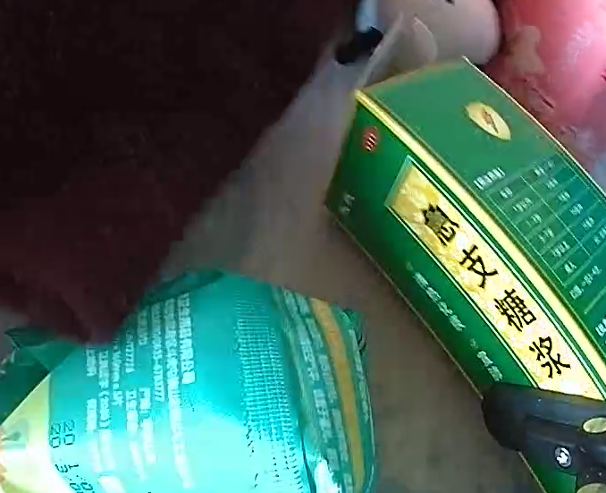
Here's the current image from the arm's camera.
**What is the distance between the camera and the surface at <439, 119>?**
0.180 metres

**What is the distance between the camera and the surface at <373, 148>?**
0.184 metres

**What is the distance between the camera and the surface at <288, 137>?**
0.246 metres

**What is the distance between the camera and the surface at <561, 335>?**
0.152 metres

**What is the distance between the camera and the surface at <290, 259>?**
0.209 metres

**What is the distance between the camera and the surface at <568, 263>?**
0.158 metres

